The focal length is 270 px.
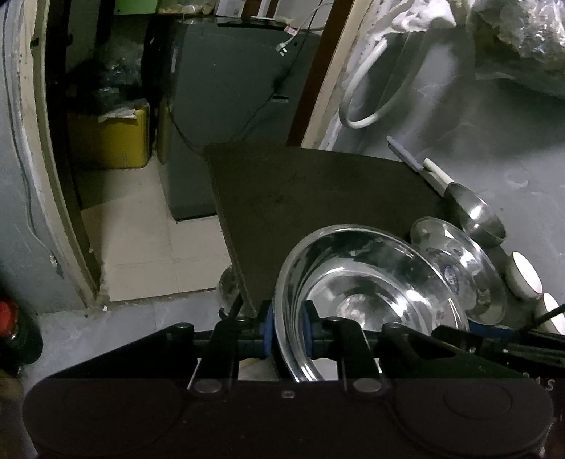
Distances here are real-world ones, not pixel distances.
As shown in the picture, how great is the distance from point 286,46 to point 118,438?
98.0cm

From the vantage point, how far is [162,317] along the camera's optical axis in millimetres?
887

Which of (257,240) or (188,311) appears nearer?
(257,240)

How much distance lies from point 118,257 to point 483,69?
1290mm

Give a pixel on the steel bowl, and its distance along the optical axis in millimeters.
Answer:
(365, 293), 211 millimeters

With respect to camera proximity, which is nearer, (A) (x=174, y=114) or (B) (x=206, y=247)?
(A) (x=174, y=114)

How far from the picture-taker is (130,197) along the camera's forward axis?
124.4 cm

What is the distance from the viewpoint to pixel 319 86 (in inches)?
25.48

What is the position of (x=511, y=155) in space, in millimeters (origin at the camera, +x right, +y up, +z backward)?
(426, 144, -357)

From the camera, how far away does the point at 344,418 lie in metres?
0.04

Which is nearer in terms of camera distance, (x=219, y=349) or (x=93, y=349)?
(x=219, y=349)

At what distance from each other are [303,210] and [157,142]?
1.36 metres

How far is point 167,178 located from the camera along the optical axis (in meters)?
1.07

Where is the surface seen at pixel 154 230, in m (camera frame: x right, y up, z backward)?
(-0.588, 0.000, -1.146)

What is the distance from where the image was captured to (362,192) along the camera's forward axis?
351 mm

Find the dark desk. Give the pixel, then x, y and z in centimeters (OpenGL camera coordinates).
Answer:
[303, 184], at (2.5, 5.5, -32.4)

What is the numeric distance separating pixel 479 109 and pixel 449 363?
0.56 meters

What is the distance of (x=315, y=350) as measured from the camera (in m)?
0.10

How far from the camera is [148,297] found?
0.92 meters
